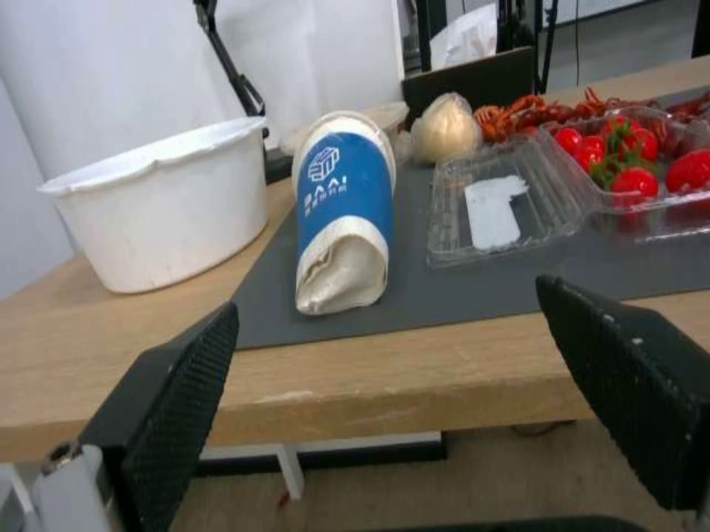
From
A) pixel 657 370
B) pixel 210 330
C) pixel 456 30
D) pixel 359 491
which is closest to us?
pixel 657 370

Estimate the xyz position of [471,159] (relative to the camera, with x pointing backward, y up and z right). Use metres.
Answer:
(-0.406, 0.097, 0.133)

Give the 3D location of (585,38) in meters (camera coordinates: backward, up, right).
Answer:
(-2.363, 1.184, 1.543)

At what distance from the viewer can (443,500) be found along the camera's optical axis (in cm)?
99.8

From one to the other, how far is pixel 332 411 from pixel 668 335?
14.6 cm

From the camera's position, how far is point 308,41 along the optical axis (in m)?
0.75

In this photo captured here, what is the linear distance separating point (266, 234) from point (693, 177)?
372 millimetres

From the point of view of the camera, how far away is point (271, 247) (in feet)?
1.25

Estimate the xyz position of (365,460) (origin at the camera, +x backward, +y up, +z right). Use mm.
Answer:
(-1146, -446, 38)

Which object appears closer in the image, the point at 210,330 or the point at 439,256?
the point at 210,330

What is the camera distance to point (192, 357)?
0.09 m

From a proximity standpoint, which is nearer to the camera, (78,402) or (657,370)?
(657,370)

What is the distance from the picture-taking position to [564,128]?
0.36 metres

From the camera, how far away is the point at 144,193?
313mm

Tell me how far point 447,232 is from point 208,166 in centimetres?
22.0

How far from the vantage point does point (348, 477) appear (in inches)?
44.16

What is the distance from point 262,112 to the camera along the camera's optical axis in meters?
0.66

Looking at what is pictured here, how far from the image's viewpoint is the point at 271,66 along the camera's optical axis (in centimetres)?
77.6

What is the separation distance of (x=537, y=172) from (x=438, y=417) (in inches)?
8.72

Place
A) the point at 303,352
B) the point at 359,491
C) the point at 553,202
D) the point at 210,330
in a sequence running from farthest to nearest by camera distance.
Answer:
the point at 359,491
the point at 553,202
the point at 303,352
the point at 210,330

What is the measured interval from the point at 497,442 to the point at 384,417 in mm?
1060

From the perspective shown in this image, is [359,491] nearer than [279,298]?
No

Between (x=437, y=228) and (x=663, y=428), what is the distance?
0.24 metres
